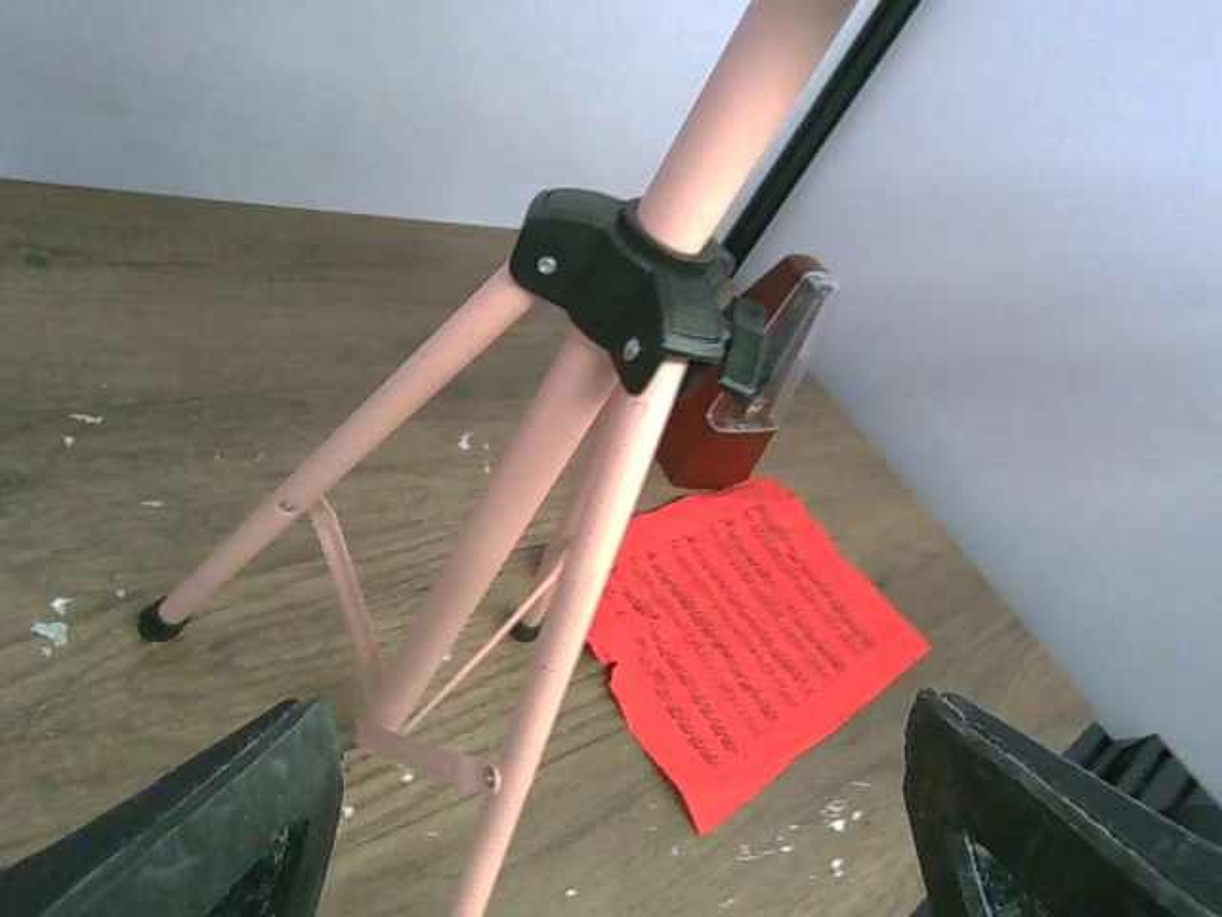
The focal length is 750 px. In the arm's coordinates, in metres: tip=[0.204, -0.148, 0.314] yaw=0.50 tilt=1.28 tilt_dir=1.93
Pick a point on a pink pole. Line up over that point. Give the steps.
Pink pole: at (778, 42)
Where the gripper would land: below the image
Offset right in the image ≈ 0.008 m
Offset up in the image ≈ 0.125 m
Image right, in the arm's axes = (cos(yaw), sin(yaw)) = (cos(0.50), sin(0.50)) = (0.878, 0.479)
Image up, in the arm's axes = (-sin(yaw), cos(yaw)) = (-0.479, 0.878)
Move = offset right × image right + offset up × image up = 0.008 × (0.878, 0.479) + 0.125 × (-0.479, 0.878) = (-0.053, 0.114) m
New position = tip + move = (0.204, -0.148) + (-0.053, 0.114) = (0.151, -0.034) m
Length of the move = √((-0.053)² + 0.114²) = 0.126 m
Lined up already (within 0.02 m)? 0.126 ≥ 0.02, so no
